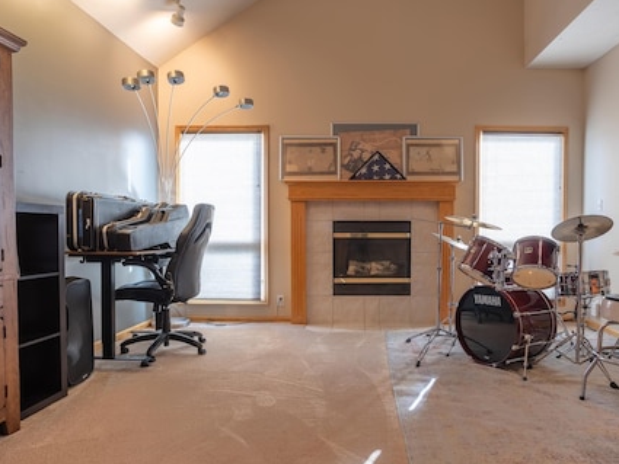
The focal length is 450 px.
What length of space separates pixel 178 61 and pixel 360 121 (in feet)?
6.33

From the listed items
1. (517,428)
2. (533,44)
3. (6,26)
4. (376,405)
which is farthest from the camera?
(533,44)

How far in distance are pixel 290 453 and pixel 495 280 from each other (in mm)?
1735

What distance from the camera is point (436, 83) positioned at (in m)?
4.40

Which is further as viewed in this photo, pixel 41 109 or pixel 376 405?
pixel 41 109

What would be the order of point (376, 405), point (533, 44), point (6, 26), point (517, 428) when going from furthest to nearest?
point (533, 44) > point (6, 26) > point (376, 405) > point (517, 428)

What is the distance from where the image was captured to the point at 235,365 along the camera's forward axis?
3163mm

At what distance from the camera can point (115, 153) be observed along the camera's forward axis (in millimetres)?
4041

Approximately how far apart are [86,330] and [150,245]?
67 centimetres

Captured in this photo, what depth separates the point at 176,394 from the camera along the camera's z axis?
2650mm

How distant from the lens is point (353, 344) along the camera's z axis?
3.68 meters

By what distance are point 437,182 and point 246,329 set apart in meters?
2.29

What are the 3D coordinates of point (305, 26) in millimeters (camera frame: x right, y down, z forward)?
(-20, -2051, 4569)

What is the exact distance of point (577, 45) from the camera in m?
3.69

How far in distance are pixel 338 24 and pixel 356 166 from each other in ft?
4.72

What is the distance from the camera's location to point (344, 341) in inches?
149

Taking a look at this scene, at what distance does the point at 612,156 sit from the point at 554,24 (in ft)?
4.19

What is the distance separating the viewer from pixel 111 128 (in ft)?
13.1

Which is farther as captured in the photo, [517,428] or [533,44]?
[533,44]

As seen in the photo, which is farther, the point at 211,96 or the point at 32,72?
the point at 211,96

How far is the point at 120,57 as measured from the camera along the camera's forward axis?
162 inches

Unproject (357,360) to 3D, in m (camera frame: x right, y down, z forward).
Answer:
(0.36, 0.93, 3.21)

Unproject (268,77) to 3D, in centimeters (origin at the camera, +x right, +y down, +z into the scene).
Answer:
(-38, -154, 462)
